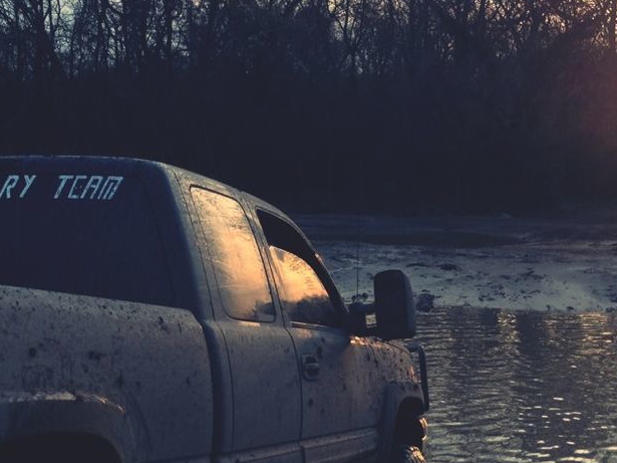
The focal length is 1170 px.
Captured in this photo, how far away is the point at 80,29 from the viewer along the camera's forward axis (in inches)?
1656

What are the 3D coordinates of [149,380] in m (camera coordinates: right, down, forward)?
(-0.49, 0.46, 3.59)

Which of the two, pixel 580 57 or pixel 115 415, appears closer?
pixel 115 415

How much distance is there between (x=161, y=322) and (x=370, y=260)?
1998cm

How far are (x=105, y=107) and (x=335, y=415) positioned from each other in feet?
119

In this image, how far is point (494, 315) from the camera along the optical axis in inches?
705

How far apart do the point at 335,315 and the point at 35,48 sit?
125 feet

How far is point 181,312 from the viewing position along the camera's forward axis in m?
3.92

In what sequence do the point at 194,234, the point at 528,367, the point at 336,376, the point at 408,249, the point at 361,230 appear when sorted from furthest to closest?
the point at 361,230, the point at 408,249, the point at 528,367, the point at 336,376, the point at 194,234

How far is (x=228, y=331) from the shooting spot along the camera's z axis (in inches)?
164

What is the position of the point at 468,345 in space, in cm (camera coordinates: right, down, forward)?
(202, 145, 1470)

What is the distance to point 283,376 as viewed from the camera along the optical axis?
4.60 m

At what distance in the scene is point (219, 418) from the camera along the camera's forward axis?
4.02 meters

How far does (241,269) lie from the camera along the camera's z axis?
180 inches

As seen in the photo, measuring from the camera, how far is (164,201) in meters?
4.21

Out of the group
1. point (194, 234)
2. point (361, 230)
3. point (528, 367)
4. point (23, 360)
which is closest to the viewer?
point (23, 360)

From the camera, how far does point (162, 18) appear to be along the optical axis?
4285cm

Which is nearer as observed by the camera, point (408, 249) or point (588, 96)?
point (408, 249)

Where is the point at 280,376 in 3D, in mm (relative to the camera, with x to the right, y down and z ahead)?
(-110, 568, 4582)

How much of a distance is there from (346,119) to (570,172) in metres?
8.19

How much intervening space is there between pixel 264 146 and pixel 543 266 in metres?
18.7

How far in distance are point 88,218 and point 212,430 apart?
35.5 inches

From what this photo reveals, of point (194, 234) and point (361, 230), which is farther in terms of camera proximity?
point (361, 230)
